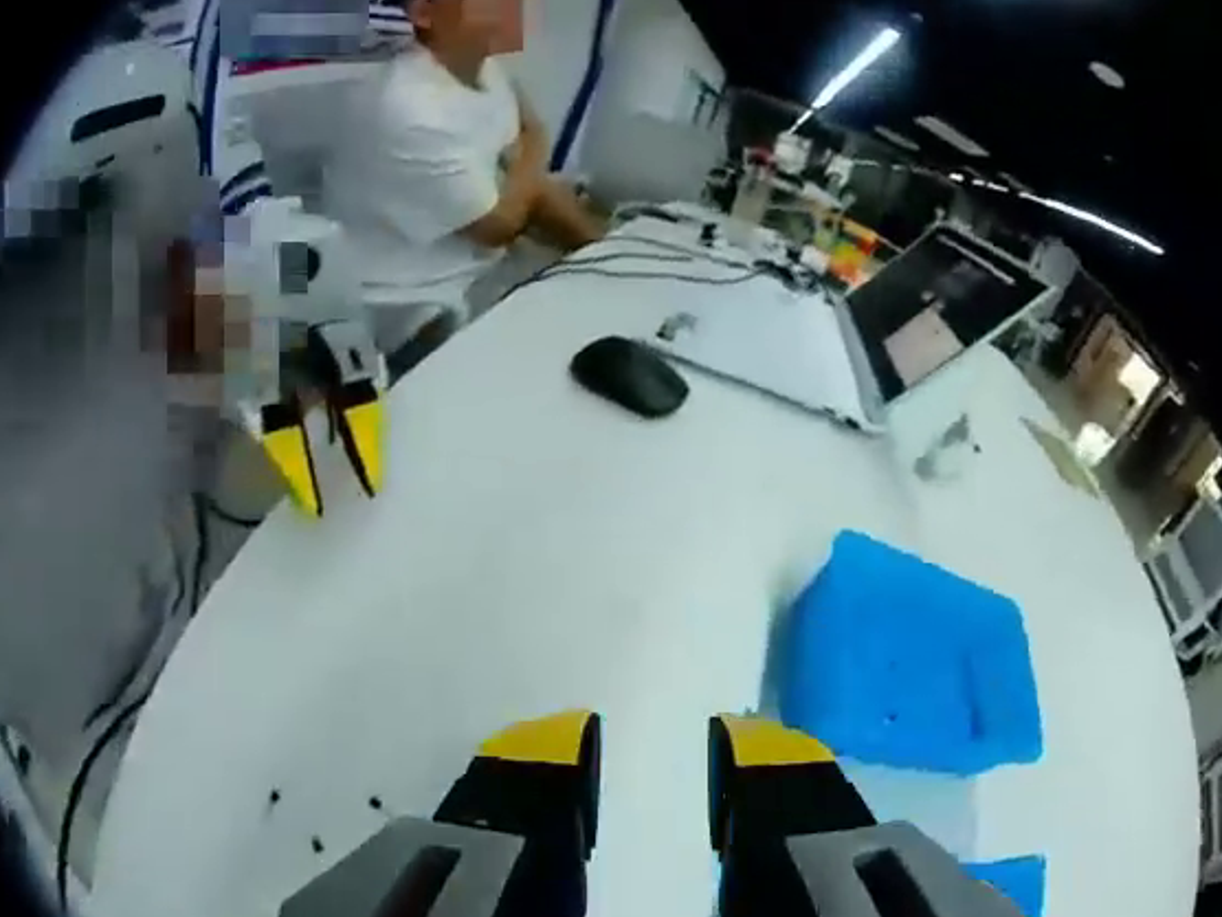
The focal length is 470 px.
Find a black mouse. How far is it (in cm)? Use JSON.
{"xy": [620, 370], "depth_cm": 35.4}
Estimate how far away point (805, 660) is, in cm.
22.7
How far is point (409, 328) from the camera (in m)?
0.57
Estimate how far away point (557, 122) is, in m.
2.22
